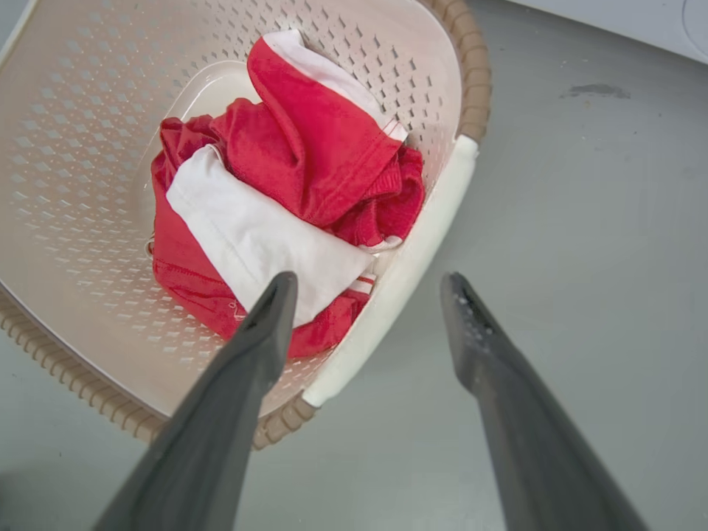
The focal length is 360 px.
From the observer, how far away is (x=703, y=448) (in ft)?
0.852

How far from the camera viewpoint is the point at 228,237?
261mm

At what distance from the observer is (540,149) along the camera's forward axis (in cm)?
29.7

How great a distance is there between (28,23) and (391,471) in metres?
0.432

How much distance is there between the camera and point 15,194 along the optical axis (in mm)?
259

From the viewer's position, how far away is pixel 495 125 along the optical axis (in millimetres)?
305

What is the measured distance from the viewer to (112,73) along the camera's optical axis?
0.311 metres

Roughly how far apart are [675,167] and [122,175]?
478 millimetres

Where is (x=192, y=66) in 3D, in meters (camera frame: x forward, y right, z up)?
(0.350, -0.156, 0.193)

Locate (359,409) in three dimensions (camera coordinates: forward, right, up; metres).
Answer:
(0.311, 0.005, -0.123)

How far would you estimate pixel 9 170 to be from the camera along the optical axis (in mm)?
261

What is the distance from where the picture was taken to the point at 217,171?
255 millimetres

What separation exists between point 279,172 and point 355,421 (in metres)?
0.213

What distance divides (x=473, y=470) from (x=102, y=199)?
0.388 meters

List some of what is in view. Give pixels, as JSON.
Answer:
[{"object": "basket", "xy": [477, 82]}]
